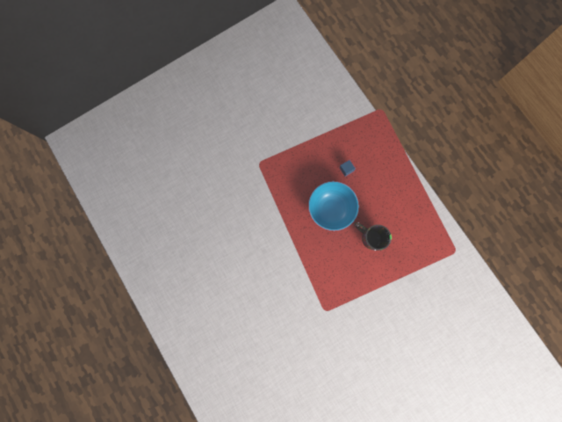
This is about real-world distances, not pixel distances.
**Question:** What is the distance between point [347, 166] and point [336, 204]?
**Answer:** Approx. 0.117 m

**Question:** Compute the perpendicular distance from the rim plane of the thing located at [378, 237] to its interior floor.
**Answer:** Approx. 0.082 m

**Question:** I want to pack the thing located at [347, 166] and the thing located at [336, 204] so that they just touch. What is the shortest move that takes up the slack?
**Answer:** Approx. 0.042 m

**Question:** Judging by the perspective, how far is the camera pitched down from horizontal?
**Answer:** Approx. 81 deg

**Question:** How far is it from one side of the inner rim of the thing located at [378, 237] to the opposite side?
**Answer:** Approx. 0.064 m

